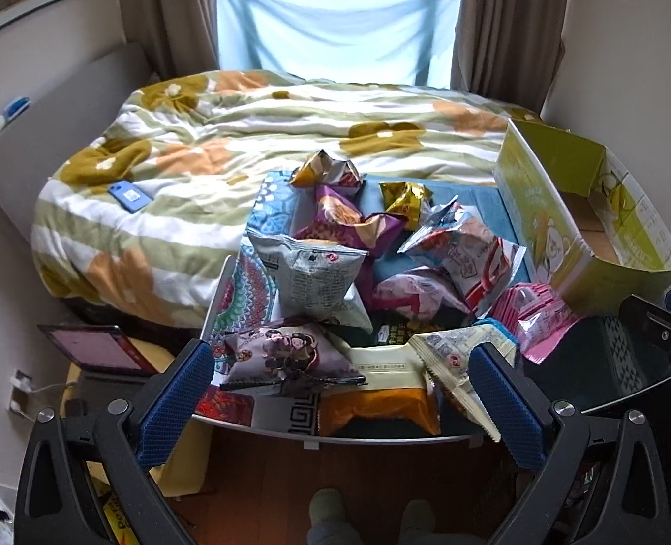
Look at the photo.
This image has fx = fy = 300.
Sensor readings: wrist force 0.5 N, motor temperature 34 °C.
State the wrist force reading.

The wrist force reading is 0.5 N.

Camera-wise, the red-and-white bag seen at (465, 256) or the orange packet seen at (376, 412), which is closer?

the orange packet

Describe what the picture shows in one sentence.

A gripper's two blue-padded fingers reach toward a pile of colourful snack packets on a table, with an open green box to the right and a bed with a striped, floral cover behind.

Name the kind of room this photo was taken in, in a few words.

A bedroom

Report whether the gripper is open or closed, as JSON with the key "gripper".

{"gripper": "open"}

